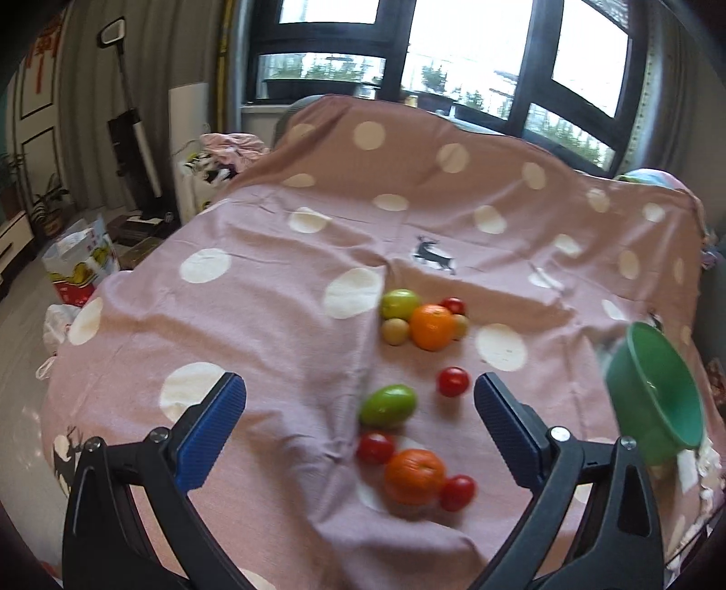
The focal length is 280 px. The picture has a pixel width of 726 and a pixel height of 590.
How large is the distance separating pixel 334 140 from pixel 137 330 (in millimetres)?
524

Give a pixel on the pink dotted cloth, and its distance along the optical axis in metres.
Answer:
(272, 318), 0.269 metres

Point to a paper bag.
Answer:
(77, 268)

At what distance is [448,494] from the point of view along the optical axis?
5.84 inches

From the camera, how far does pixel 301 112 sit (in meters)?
0.507

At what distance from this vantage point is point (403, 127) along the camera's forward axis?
51.7 centimetres

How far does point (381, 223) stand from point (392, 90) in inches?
34.99

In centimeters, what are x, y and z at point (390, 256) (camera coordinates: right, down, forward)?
(3.1, -4.8, 32.5)

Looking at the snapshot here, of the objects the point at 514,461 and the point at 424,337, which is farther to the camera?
the point at 424,337

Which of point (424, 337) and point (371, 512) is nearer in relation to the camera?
point (371, 512)

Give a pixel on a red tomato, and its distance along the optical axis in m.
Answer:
(453,381), 0.221 m

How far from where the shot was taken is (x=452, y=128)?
0.501 metres

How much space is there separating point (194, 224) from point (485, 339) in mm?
447

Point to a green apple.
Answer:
(399, 303)

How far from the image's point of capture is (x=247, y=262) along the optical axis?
0.326m

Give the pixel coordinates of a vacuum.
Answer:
(132,132)

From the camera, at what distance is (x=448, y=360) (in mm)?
266

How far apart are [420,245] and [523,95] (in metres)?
1.068

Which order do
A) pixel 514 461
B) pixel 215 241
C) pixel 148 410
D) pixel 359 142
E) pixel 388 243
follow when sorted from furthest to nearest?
pixel 359 142 > pixel 388 243 > pixel 215 241 > pixel 148 410 > pixel 514 461

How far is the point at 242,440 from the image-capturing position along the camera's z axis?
17.0 cm

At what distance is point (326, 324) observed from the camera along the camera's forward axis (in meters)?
0.264

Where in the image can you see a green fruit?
(388,405)

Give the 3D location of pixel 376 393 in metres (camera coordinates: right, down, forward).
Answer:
(0.010, 0.073, 0.200)
